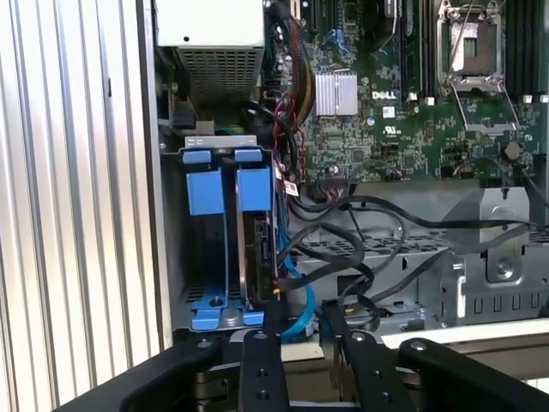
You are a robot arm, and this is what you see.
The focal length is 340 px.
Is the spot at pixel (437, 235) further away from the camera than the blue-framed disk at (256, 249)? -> Yes
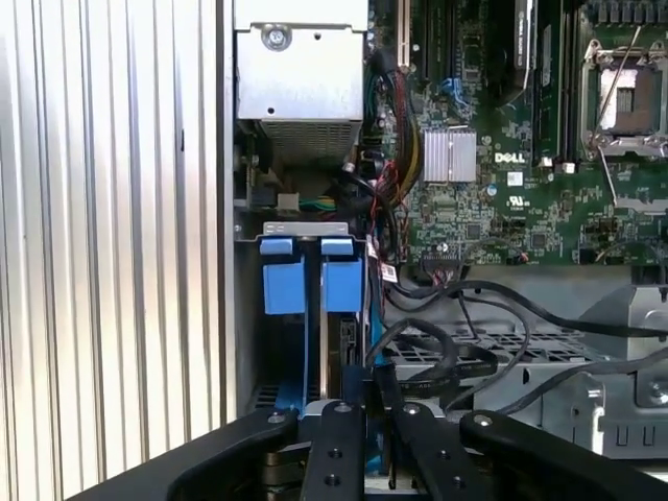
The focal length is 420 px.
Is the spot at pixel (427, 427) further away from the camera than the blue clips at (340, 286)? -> No
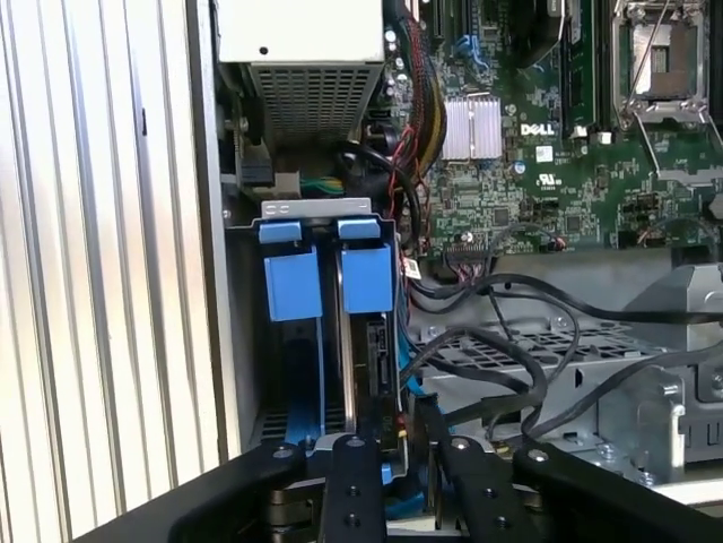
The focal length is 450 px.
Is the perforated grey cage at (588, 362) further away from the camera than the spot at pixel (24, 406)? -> No
